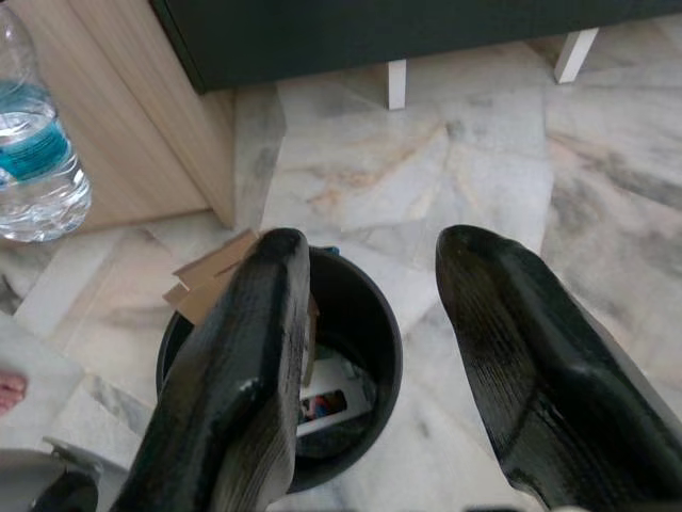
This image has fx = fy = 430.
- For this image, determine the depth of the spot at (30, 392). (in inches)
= 33.0
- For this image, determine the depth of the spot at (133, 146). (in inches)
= 26.5
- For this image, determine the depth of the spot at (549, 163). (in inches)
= 35.8
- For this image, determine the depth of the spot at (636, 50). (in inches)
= 39.1
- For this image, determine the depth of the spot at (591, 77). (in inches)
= 38.7
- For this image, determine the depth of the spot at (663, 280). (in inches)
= 31.0
